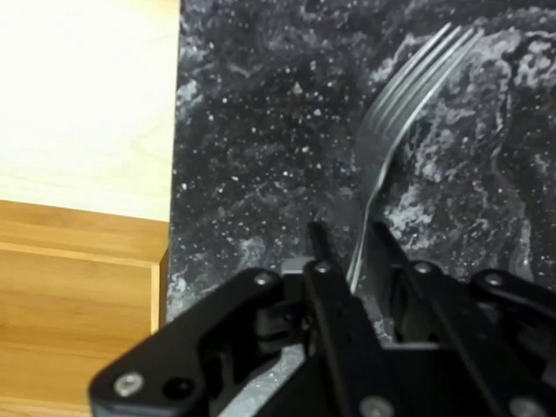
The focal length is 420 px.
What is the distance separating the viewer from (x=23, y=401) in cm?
35.4

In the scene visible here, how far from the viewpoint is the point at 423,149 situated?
172mm

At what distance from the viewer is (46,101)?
0.319 m

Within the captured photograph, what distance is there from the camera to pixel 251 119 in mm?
167

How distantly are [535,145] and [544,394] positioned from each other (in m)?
0.127

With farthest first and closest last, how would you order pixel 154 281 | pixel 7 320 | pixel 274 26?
pixel 7 320 > pixel 154 281 > pixel 274 26

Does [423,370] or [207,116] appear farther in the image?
[207,116]

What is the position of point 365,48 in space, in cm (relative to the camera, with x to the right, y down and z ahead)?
(3.2, -5.8, 15.6)

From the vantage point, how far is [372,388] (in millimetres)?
73

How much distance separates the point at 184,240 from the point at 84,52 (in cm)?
19.7

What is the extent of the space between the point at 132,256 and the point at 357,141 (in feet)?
0.652

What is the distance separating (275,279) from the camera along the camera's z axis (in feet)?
0.400

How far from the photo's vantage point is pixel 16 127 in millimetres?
327

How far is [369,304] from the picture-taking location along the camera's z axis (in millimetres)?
203

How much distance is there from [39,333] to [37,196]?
0.136 metres

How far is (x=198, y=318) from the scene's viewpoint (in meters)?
0.102

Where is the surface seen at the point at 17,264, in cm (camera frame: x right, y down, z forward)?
(-22.5, 4.8, 36.5)

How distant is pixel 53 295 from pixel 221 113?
0.300 m

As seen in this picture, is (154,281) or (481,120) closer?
(481,120)

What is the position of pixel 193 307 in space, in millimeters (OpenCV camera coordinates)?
(-21, 25, 107)

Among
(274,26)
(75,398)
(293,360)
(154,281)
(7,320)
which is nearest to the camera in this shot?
(274,26)

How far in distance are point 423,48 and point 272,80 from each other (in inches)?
2.22

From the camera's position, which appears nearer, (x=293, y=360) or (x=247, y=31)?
(x=247, y=31)
